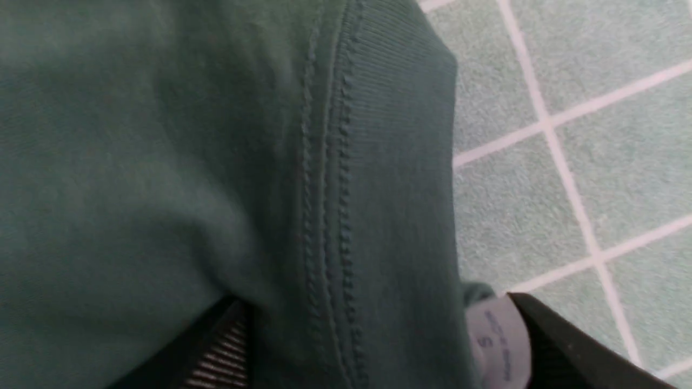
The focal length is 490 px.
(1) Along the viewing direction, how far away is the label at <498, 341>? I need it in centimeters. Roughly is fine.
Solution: 10
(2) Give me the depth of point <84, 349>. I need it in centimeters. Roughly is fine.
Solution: 12
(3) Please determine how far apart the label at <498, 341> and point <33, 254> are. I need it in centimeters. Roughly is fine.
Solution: 10
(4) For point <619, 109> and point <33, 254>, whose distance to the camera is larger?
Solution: point <619, 109>
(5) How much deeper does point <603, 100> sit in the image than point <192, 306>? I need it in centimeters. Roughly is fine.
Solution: 2
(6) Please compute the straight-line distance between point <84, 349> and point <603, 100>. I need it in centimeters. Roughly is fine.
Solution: 15
